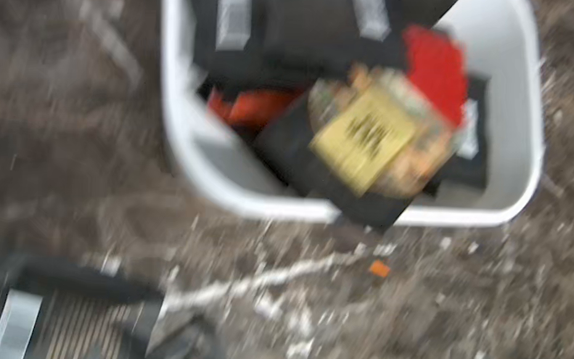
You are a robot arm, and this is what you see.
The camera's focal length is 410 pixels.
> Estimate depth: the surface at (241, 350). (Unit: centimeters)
Estimated at 24.2 centimeters.
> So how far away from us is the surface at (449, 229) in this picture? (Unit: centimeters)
The camera is 33.1 centimeters from the surface at (449, 229).
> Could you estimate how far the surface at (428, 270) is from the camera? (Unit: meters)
Its depth is about 0.316 meters.
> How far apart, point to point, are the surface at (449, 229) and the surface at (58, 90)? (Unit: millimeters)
Looks like 284 millimeters.
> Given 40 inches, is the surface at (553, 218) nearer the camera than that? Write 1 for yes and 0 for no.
1
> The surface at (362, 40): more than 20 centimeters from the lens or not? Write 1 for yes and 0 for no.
1
